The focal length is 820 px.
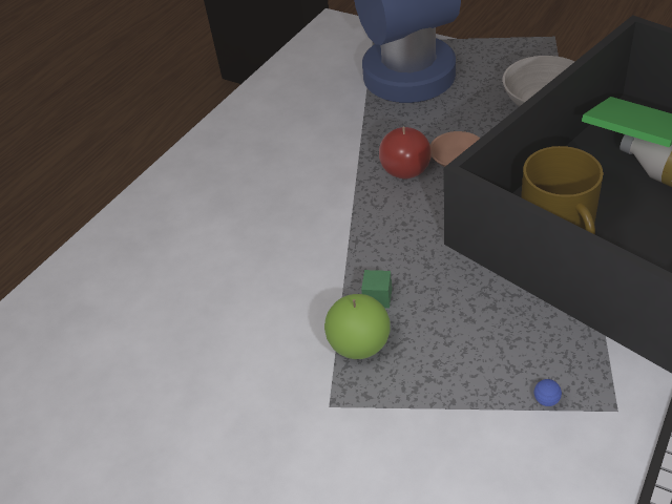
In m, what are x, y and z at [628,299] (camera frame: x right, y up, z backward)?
(0.292, -0.048, -0.809)

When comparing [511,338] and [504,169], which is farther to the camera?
[504,169]

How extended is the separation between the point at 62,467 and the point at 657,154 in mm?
754

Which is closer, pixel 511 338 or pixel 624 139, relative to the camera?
pixel 511 338

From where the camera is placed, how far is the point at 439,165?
1090 millimetres

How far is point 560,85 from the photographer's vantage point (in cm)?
99.2

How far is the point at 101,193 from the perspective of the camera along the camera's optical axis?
2559 millimetres

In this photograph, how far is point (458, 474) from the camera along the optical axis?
0.77 metres

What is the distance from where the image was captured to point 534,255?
0.88 m

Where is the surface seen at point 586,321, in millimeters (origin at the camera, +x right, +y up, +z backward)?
(270, -75, -876)

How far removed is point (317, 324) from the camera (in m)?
0.92

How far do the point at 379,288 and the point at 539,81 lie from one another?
47.0 centimetres

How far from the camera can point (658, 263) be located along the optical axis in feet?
3.04

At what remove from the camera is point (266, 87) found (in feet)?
4.12

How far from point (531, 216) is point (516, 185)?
0.641 ft

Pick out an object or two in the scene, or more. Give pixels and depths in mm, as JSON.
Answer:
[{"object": "cube", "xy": [378, 286], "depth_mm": 910}, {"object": "tile", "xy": [636, 121], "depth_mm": 987}]

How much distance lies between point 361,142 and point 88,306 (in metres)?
0.42
